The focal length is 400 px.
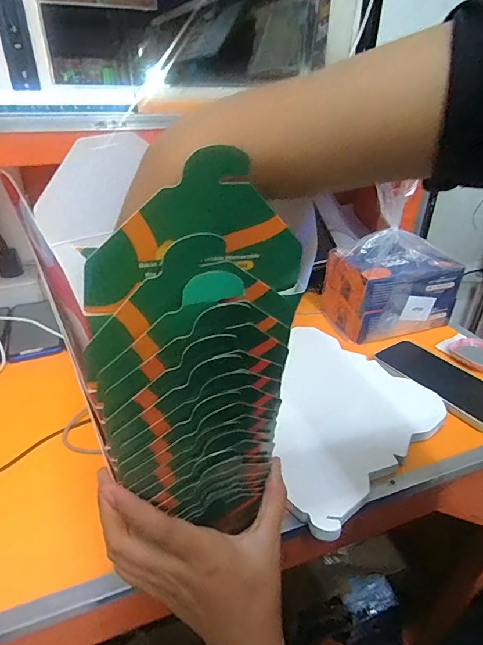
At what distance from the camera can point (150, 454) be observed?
0.201 metres

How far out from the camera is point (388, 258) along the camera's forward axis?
0.624 metres

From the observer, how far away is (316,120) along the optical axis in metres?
0.177

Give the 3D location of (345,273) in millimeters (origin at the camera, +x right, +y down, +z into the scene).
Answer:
(156, -74, 599)

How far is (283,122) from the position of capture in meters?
0.183

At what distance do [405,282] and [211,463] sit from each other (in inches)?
18.18

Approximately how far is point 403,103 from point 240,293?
0.095 m

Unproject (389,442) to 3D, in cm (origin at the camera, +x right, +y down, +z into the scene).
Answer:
(16.0, 13.0, 43.0)

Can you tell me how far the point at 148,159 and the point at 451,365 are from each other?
0.532 m

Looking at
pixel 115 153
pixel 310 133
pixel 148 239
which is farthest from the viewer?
pixel 115 153

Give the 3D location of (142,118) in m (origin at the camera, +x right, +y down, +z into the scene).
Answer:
(-0.121, -0.249, 0.486)

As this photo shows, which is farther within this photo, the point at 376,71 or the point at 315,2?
the point at 315,2

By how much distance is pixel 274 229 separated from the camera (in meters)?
0.170

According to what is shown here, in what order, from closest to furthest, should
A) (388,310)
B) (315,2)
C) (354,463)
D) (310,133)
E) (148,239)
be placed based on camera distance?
(148,239), (310,133), (354,463), (388,310), (315,2)

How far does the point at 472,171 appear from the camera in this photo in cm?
34.9

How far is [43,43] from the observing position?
680 mm

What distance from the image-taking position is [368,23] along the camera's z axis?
833 millimetres

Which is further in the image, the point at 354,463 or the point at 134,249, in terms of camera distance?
the point at 354,463

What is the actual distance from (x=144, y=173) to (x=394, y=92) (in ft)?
0.345

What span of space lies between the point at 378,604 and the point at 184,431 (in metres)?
0.923

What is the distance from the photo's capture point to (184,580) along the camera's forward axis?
237mm

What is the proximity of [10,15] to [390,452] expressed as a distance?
0.858 meters

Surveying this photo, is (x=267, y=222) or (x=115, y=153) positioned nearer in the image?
(x=267, y=222)
